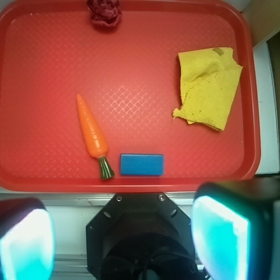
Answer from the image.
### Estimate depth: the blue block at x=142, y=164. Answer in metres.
0.272 m

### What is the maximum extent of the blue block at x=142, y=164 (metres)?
0.061 m

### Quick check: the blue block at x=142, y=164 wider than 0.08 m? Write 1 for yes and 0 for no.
0

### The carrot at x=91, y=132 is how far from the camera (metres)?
0.273 m

